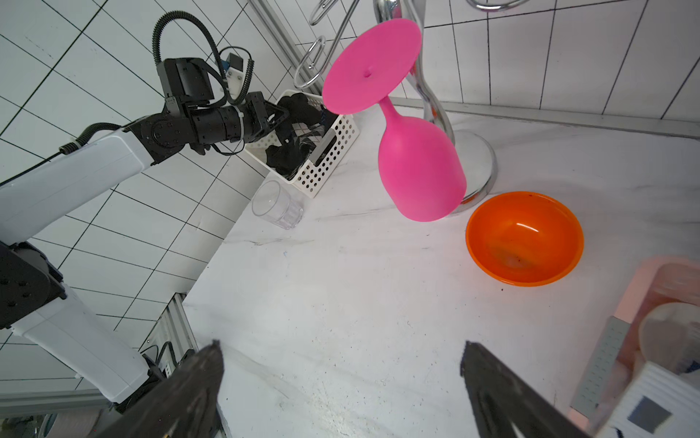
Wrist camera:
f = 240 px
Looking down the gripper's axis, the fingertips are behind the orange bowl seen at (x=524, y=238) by 8.5 in.
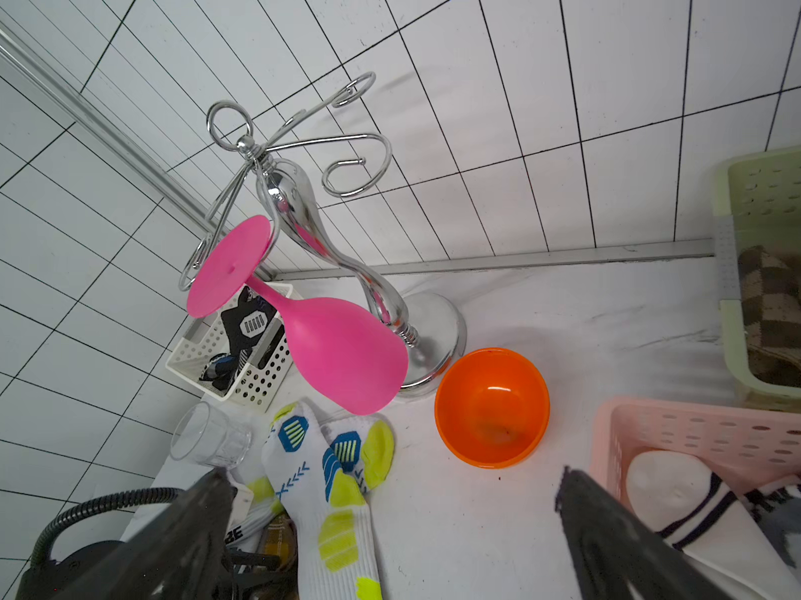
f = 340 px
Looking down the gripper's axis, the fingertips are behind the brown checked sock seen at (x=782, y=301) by 7.0 in.
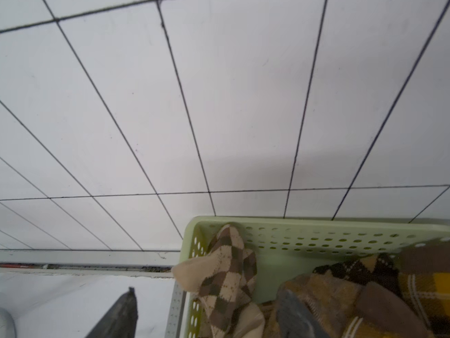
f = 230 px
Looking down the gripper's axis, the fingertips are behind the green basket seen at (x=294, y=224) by 5.6 in.
